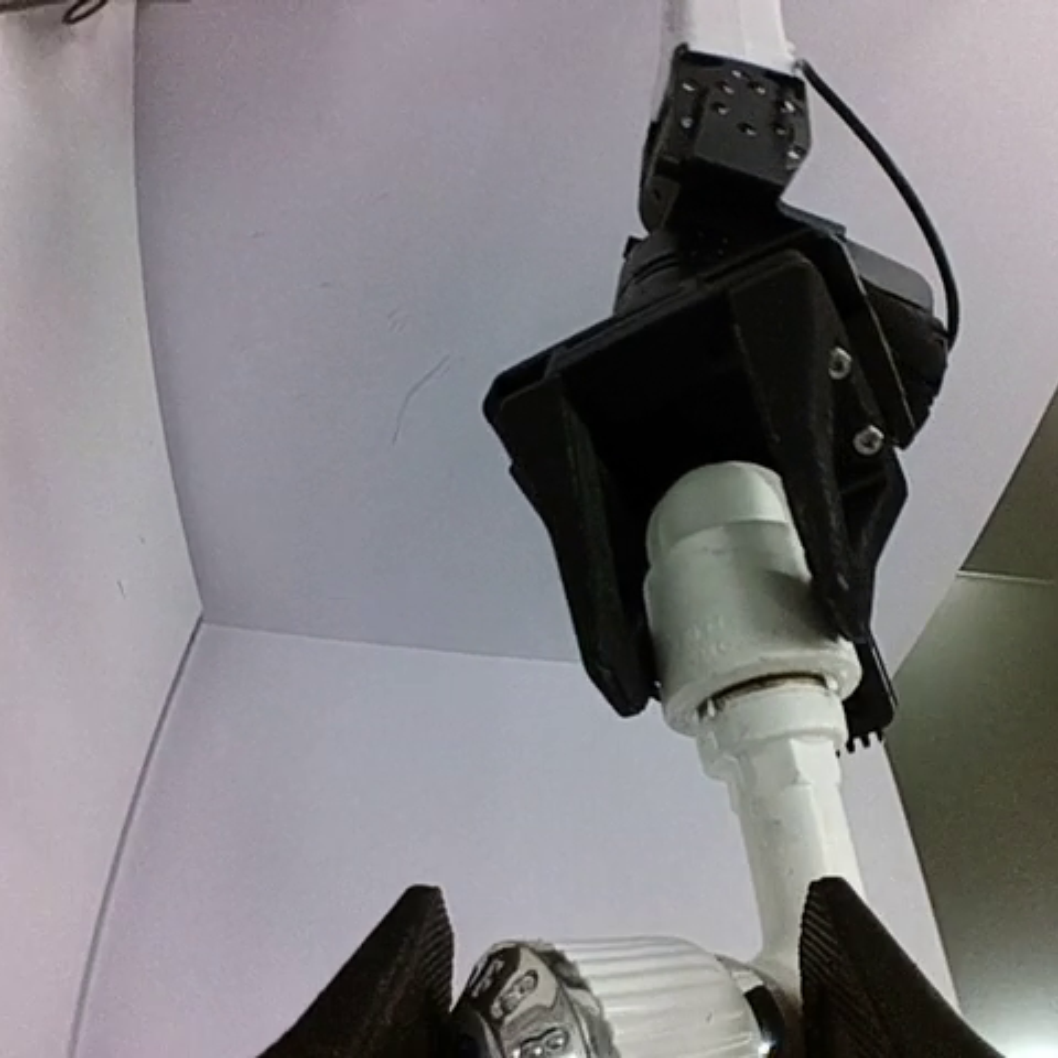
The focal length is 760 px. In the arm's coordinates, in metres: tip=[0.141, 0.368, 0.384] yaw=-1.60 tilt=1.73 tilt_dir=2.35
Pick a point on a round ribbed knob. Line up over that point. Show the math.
Round ribbed knob: at (611, 995)
Where the gripper would land: left of the image
Gap right in the image ≈ 0.014 m
Gap up in the image ≈ 0.007 m
Image right, in the arm's axes = (cos(yaw), sin(yaw)) = (cos(-1.60), sin(-1.60)) = (-0.029, -1.000)
Image up, in the arm's axes = (-sin(yaw), cos(yaw)) = (1.000, -0.029)
Move = gap right * image right + gap up * image up = 0.014 * (-0.029, -1.000) + 0.007 * (1.000, -0.029) = (0.007, -0.014) m
New position = tip + move = (0.141, 0.368) + (0.007, -0.014) = (0.148, 0.354) m
Distance to move = sqrt(0.007^2 + (-0.014)^2) = 0.016 m
Lined up before the move (within 0.02 m)? 0.016 < 0.02, so yes
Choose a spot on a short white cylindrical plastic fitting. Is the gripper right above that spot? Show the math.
Short white cylindrical plastic fitting: at (737, 578)
Where the gripper would land: left of the image
Gap right in the image ≈ -0.019 m, after correcting for the viewing angle (in raw pixels, the point is right of the landing spot)
Gap up in the image ≈ -0.054 m
Image right, in the arm's axes = (cos(yaw), sin(yaw)) = (cos(-1.60), sin(-1.60)) = (-0.029, -1.000)
Image up, in the arm's axes = (-sin(yaw), cos(yaw)) = (1.000, -0.029)
Move = gap right * image right + gap up * image up = -0.019 * (-0.029, -1.000) + (-0.054) * (1.000, -0.029) = (-0.053, 0.021) m
New position = tip + move = (0.141, 0.368) + (-0.053, 0.021) = (0.088, 0.389) m
Distance to move = sqrt((-0.053)^2 + 0.021^2) = 0.057 m
Lined up (within 0.02 m)? 0.057 >= 0.02, so no
